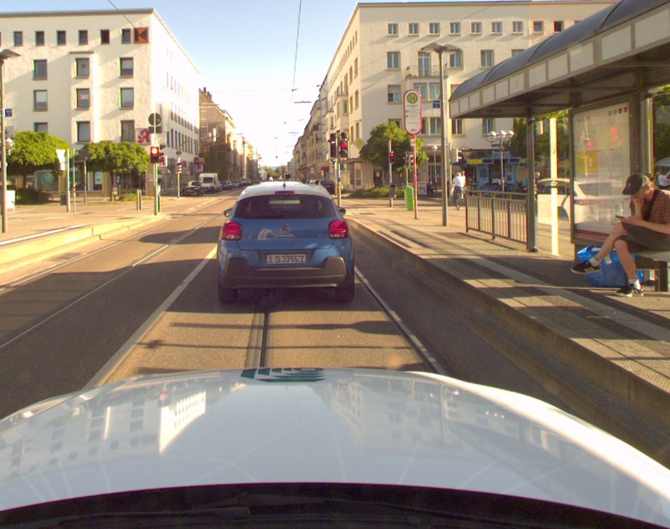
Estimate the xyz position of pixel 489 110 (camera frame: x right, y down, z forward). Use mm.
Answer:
(2547, -2550, 8456)

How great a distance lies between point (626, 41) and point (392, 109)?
148 feet

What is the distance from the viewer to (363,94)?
46.9m

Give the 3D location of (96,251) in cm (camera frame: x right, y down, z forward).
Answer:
(-543, -27, 1101)

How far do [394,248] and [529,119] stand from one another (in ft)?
10.3

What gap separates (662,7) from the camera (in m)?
3.76

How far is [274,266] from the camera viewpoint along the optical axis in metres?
6.00

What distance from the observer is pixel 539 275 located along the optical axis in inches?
255

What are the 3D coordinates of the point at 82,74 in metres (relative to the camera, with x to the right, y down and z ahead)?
(-24.54, -17.94, 44.09)

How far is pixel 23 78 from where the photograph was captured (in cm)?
4290

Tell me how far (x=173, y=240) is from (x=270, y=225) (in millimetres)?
7727

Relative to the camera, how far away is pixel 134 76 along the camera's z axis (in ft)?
145

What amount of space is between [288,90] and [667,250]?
61.7ft

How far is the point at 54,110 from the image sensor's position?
43776 mm

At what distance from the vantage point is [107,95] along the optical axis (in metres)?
44.1

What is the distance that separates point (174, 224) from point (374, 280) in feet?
38.5

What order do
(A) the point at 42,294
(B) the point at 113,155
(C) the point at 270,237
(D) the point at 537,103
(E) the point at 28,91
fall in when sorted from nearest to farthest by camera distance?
(C) the point at 270,237
(A) the point at 42,294
(D) the point at 537,103
(B) the point at 113,155
(E) the point at 28,91

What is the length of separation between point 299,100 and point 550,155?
4144cm

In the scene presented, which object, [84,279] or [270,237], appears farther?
[84,279]

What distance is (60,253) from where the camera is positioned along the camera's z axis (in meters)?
10.3

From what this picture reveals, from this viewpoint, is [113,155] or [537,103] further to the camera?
[113,155]

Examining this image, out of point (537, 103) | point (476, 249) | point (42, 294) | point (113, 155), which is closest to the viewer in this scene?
point (42, 294)
